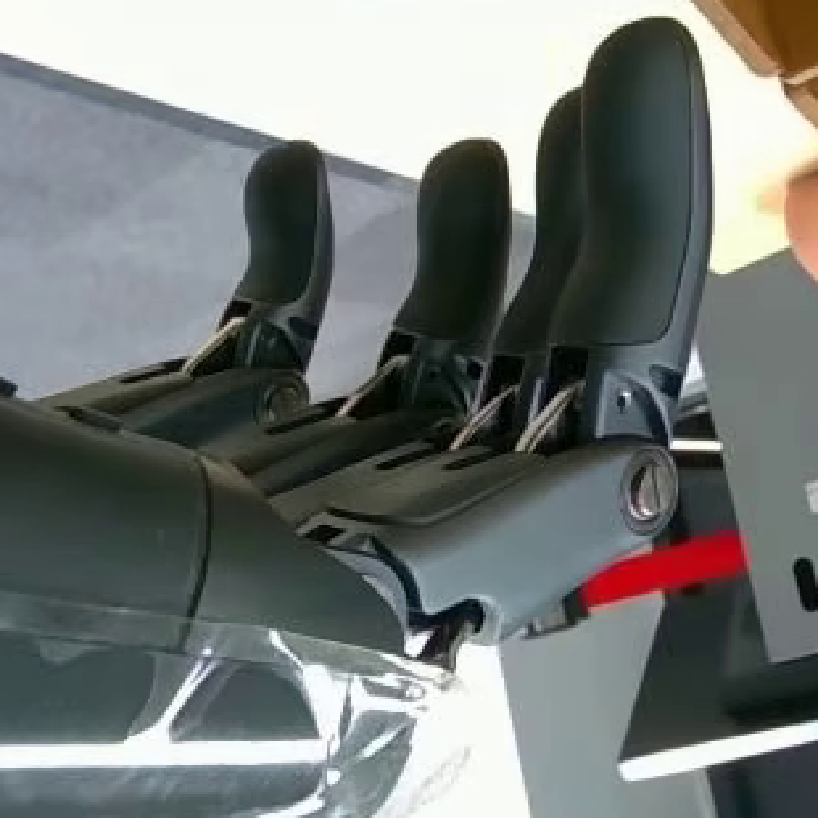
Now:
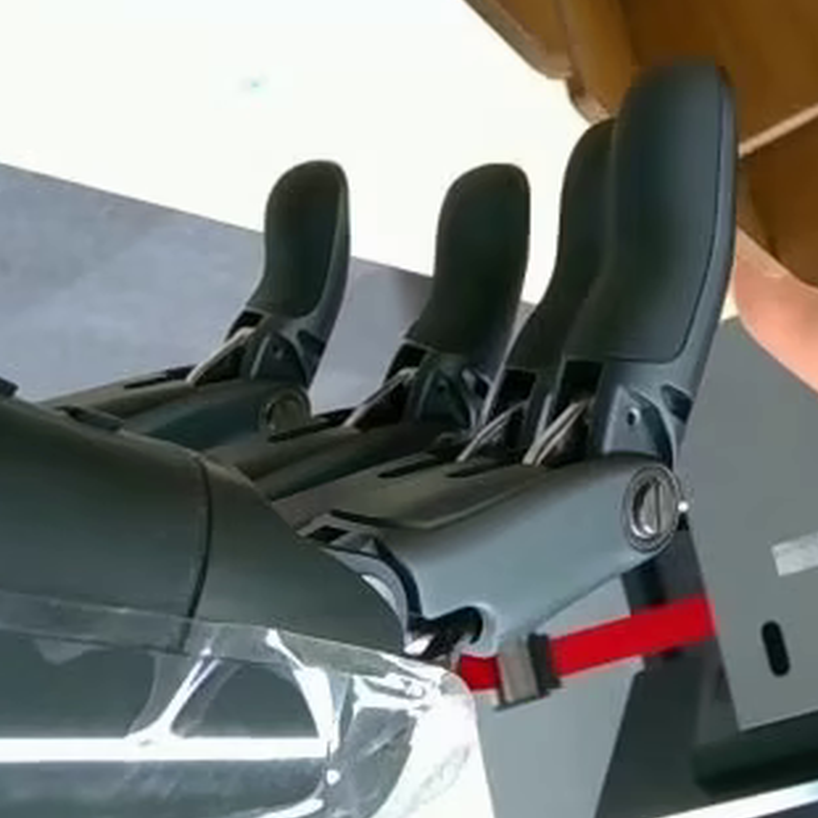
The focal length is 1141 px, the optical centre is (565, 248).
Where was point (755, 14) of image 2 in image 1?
out of view
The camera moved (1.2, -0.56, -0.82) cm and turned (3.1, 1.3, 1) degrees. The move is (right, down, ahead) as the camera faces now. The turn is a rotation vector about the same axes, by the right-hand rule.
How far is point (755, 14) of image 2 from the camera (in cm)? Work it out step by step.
Match in image 1: out of view, so can't triangulate
Estimated depth ≈ 17.6 cm
